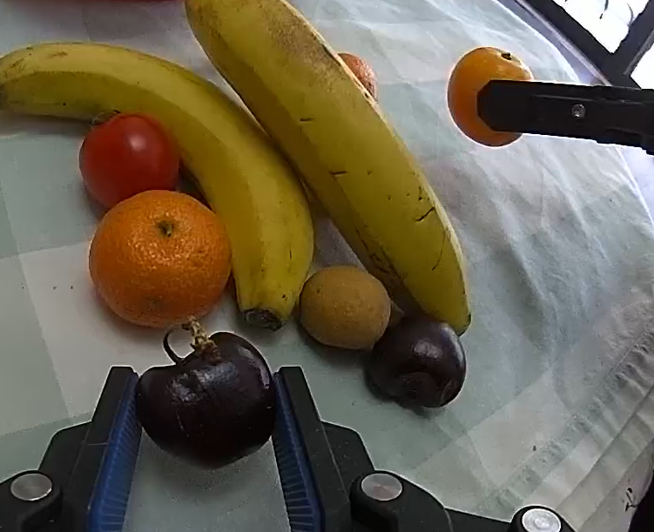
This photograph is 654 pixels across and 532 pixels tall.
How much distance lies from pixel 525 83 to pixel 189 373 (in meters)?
0.15

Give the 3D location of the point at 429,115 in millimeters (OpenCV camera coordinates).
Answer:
(55, -76, 270)

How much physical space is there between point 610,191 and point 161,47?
0.28m

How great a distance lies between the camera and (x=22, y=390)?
122 millimetres

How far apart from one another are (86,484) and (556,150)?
311mm

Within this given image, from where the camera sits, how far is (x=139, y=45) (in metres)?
0.22

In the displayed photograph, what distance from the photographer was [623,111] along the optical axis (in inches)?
5.81

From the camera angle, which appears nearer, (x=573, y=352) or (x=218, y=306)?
(x=218, y=306)

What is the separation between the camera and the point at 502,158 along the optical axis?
27.3 cm

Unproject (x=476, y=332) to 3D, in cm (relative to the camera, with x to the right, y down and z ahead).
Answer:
(5.6, 2.4, 19.4)

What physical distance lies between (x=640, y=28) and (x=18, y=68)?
7.480 ft

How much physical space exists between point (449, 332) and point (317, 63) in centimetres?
9.2

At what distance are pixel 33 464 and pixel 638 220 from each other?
341 millimetres

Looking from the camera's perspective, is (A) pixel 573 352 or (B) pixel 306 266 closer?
(B) pixel 306 266

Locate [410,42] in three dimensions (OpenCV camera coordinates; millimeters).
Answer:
(57, -136, 313)

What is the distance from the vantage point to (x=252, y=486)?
133mm

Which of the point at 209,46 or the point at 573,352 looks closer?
the point at 209,46

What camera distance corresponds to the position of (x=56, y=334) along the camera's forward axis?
135 millimetres

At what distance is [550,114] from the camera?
17.2 cm

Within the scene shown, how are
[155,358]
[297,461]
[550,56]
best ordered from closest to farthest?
[297,461] → [155,358] → [550,56]

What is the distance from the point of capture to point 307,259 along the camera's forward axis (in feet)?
0.53

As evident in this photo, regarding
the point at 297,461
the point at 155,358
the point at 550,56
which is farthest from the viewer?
the point at 550,56

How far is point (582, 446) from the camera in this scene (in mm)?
180
